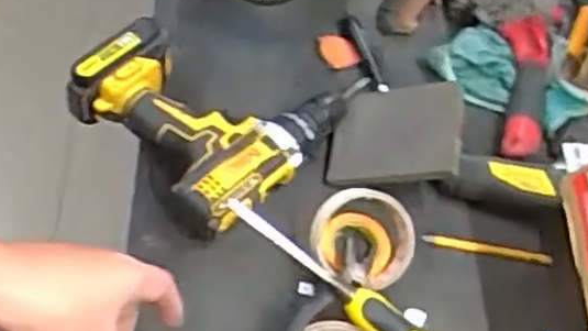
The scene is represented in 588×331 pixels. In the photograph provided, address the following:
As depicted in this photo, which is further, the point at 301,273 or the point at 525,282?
the point at 525,282

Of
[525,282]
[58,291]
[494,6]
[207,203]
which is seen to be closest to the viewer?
[58,291]

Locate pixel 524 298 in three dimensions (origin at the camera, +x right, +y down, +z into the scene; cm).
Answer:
(20.9, 12.1, 78.4)

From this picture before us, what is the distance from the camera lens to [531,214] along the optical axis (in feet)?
2.515

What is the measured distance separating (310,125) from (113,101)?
0.185m

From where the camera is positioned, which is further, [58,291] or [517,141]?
[517,141]

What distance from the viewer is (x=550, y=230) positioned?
763 millimetres

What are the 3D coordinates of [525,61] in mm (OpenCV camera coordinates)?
(240, -110, 882)

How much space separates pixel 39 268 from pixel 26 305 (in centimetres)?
2.5

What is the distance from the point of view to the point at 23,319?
496 mm

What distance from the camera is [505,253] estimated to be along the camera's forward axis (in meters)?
0.780

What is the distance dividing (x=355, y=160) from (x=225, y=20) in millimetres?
252

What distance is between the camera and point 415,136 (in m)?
0.764

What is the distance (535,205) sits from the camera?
761mm

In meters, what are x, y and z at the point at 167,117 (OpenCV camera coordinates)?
(-0.117, -0.045, 0.751)

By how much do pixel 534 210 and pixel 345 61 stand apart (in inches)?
9.88

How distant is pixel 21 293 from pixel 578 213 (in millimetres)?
403

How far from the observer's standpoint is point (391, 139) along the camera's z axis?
77.2 cm

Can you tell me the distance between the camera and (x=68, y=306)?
51.2cm

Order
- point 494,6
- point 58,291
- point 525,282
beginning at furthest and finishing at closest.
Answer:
1. point 494,6
2. point 525,282
3. point 58,291

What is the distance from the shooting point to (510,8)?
847 mm

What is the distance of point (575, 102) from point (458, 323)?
24.5cm
